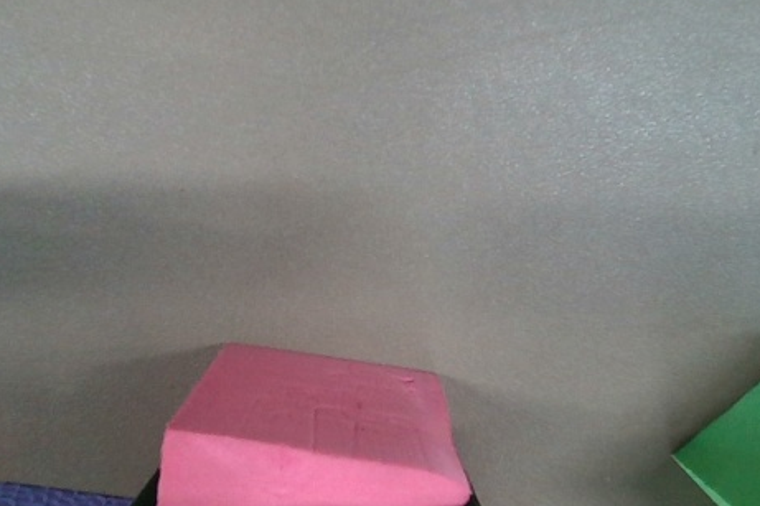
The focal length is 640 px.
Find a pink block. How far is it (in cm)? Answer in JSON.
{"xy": [314, 482], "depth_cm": 12.1}
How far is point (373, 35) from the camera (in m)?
0.168
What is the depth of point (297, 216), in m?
0.173
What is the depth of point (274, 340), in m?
0.177
